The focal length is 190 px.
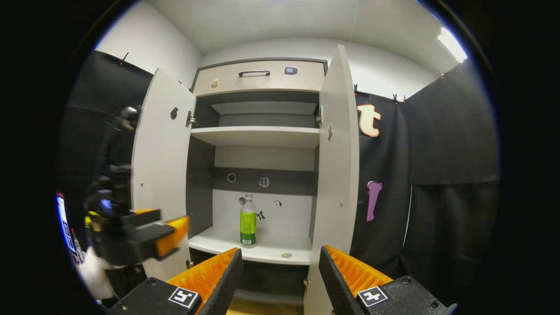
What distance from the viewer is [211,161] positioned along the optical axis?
832mm

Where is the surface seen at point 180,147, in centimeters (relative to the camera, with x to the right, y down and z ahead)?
(-35.0, -4.8, 59.0)

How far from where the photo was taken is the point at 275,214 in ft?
2.573

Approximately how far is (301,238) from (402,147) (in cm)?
93.8

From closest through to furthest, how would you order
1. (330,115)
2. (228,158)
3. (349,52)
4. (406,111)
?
1. (330,115)
2. (228,158)
3. (406,111)
4. (349,52)

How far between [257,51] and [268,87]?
143.8 cm

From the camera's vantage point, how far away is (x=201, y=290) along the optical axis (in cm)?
7.0

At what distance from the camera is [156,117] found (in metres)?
0.453

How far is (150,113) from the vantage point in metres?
0.428

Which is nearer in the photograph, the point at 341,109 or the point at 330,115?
the point at 341,109

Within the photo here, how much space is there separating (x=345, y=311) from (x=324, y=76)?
691mm

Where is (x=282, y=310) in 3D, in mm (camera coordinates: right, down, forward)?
(13, 680, 489)

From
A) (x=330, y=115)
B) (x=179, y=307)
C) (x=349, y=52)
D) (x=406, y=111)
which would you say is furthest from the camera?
(x=349, y=52)

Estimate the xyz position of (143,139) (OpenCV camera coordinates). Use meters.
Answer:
(-0.375, -0.072, 0.411)

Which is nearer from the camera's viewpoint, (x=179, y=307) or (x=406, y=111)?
(x=179, y=307)

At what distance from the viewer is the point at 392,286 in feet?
0.194

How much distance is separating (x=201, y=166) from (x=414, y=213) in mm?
1240

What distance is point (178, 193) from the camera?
0.569 meters

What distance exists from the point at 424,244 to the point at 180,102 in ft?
4.675

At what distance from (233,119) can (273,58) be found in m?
0.409

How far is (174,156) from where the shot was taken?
0.556 meters

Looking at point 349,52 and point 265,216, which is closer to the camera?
point 265,216

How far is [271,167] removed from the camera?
32.52 inches
